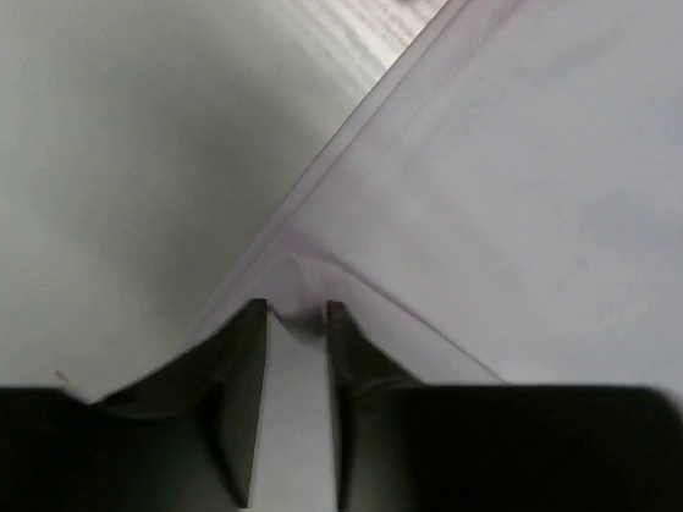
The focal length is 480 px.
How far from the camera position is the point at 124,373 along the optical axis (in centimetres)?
19.9

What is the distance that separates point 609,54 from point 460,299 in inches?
4.01

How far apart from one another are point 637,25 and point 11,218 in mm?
233

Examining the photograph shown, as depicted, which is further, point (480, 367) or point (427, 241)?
point (480, 367)

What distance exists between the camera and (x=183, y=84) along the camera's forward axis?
16.1 cm

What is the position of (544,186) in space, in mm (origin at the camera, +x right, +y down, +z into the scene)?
(76, -26, 184)

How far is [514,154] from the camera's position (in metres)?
0.18

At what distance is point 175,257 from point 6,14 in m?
0.10

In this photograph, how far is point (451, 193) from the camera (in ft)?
0.60

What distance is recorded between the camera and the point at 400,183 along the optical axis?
179mm

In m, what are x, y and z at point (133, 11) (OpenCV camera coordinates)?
(-0.068, -0.080, 0.152)

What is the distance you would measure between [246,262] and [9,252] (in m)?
0.09

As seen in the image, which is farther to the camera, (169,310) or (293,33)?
(169,310)

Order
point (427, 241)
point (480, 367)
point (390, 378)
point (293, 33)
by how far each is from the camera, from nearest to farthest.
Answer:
point (390, 378) → point (293, 33) → point (427, 241) → point (480, 367)

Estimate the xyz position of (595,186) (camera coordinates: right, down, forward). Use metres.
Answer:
(0.096, -0.026, 0.185)

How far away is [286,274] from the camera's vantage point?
7.43 inches

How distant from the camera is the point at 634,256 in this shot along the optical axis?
197 millimetres

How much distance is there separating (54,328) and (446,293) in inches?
6.36

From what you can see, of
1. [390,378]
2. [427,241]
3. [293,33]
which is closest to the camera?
[390,378]

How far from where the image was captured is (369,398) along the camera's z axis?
0.07 meters

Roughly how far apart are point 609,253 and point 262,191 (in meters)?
0.14

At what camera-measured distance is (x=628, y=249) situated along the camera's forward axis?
0.642 ft

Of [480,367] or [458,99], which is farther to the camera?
[480,367]
